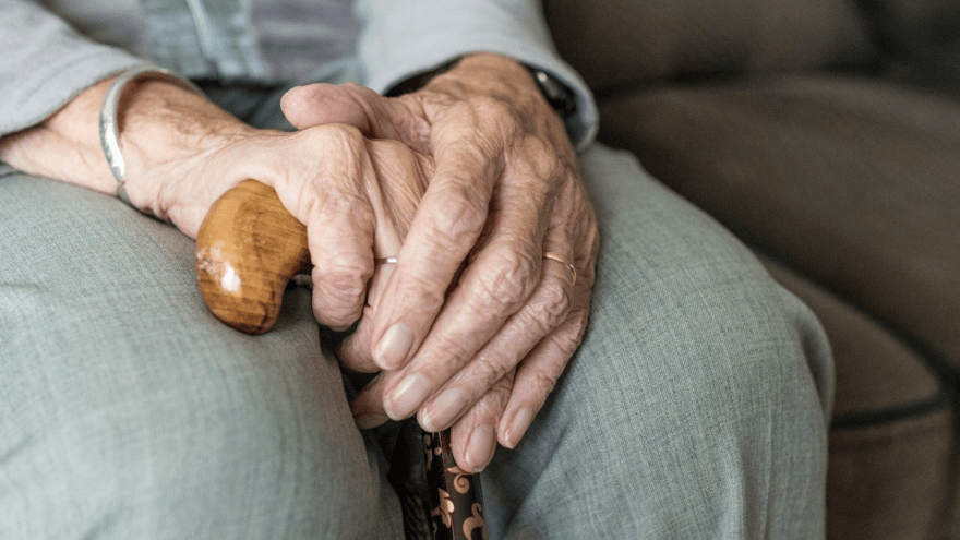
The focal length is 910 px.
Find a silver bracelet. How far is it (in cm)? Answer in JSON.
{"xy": [111, 119], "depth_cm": 39.7}
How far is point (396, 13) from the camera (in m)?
0.548
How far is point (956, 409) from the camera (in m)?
0.502
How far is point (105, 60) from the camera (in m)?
0.422
